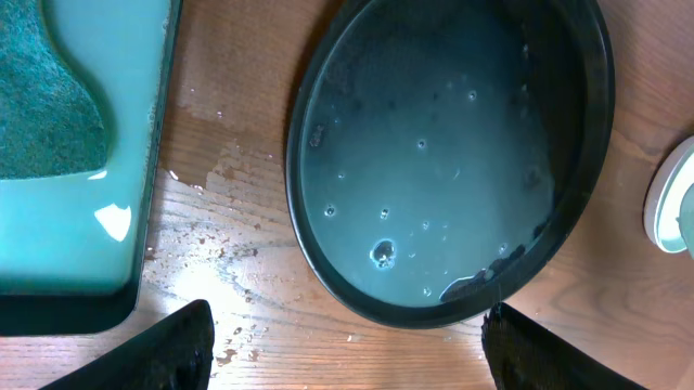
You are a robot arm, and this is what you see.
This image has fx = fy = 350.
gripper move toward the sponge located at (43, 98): left: 16.9 cm, up: 3.6 cm, forward: 12.4 cm
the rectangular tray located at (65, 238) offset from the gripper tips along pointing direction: 12.1 cm
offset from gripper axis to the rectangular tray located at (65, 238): left: 18.8 cm, down: 5.4 cm
